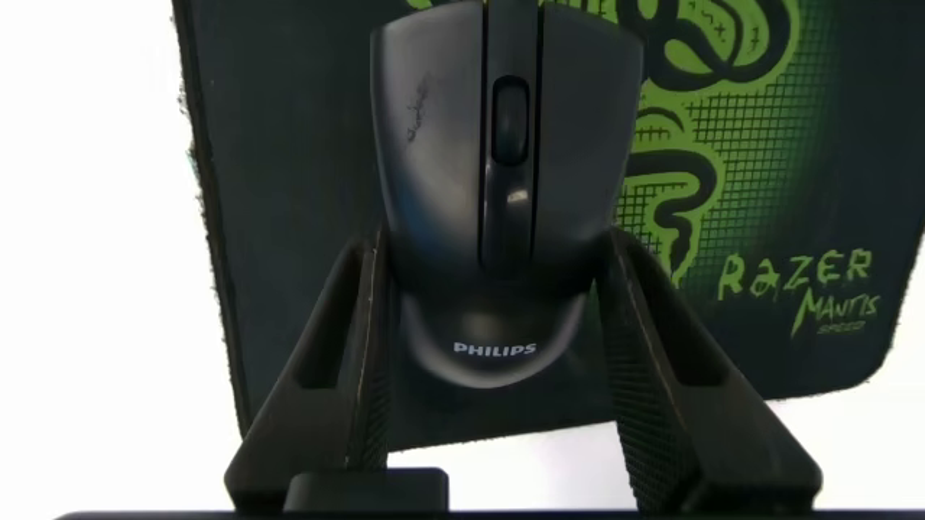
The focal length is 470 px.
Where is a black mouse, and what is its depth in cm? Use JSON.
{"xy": [506, 80], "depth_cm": 9.2}
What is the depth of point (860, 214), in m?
0.185
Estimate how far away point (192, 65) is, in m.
0.130
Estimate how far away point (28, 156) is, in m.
0.130
